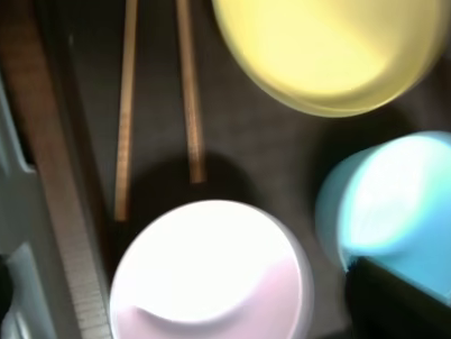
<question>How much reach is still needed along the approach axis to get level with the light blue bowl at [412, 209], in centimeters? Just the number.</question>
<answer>16.7</answer>
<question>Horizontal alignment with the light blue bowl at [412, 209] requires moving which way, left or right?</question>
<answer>right</answer>
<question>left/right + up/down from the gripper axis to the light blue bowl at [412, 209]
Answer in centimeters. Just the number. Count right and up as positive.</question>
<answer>[19.0, -9.8]</answer>
